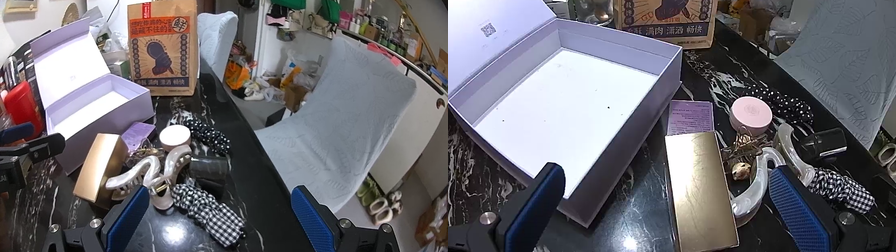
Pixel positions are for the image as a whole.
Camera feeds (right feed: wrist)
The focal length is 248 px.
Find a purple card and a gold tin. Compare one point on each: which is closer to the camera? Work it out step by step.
Purple card: at (690, 111), depth ≈ 28.0 cm
Gold tin: at (700, 191), depth ≈ 17.7 cm
Comparison: 17.7 < 28.0
Answer: gold tin
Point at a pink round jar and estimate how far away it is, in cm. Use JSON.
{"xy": [751, 112], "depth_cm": 27.4}
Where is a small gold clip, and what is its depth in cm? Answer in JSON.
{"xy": [747, 143], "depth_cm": 22.5}
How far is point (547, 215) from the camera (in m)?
0.083
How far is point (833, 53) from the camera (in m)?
0.671
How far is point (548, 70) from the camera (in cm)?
34.8
